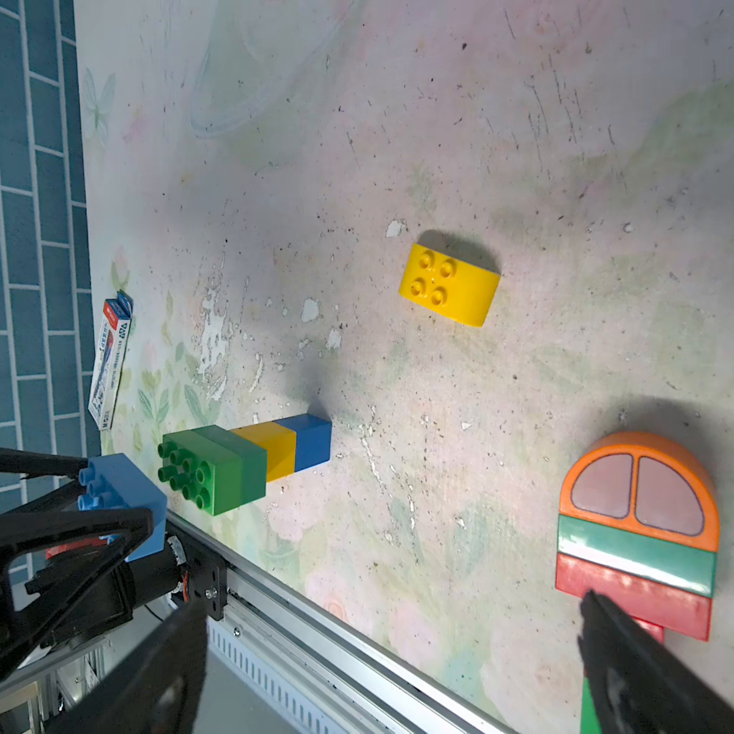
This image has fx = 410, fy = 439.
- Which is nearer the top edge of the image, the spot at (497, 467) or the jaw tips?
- The spot at (497, 467)
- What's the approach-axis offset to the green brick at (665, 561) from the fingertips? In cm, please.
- Roughly 6.5 centimetres
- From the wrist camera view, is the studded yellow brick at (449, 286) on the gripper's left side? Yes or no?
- No
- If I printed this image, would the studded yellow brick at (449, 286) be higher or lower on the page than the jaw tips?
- Higher
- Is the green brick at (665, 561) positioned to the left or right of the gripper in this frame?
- Right
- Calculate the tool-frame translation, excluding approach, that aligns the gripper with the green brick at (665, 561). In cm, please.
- Right by 12.1 centimetres, down by 5.7 centimetres
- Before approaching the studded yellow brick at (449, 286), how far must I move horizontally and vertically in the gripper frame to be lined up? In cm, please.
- Right by 3.8 centimetres, up by 2.4 centimetres
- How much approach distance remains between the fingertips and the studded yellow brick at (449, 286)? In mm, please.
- Roughly 181 millimetres
